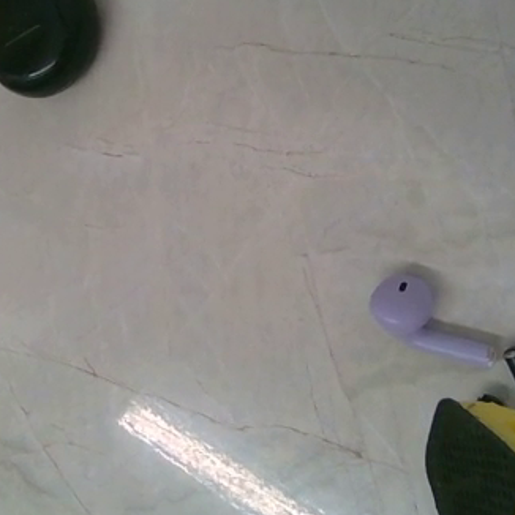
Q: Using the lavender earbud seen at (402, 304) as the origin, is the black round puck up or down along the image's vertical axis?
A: up
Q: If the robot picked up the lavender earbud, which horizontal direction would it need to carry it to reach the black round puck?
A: left
